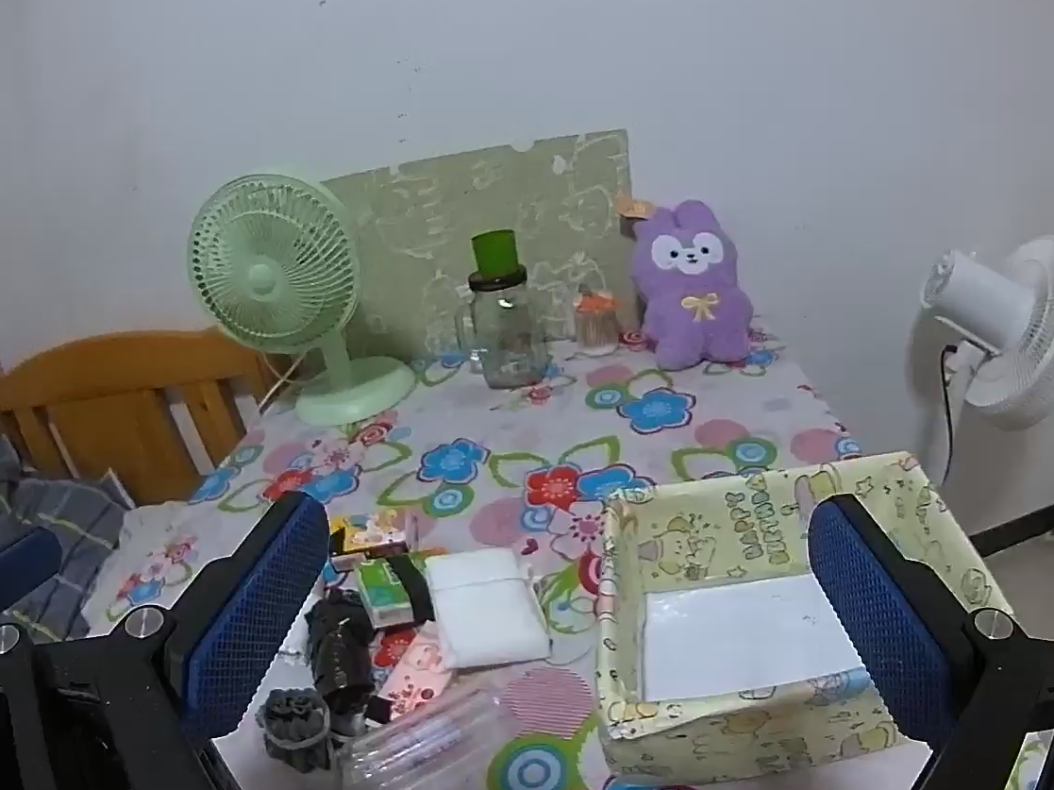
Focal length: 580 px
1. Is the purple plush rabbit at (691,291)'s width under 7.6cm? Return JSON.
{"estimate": false}
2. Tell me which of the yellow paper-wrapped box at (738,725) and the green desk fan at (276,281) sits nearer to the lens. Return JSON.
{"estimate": "yellow paper-wrapped box"}
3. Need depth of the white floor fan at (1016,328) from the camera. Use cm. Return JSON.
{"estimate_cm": 62.0}
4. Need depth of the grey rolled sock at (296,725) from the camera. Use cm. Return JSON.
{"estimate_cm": 24.3}
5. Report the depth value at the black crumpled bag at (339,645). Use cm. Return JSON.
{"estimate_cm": 32.1}
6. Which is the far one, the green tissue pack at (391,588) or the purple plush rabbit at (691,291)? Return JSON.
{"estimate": "purple plush rabbit"}
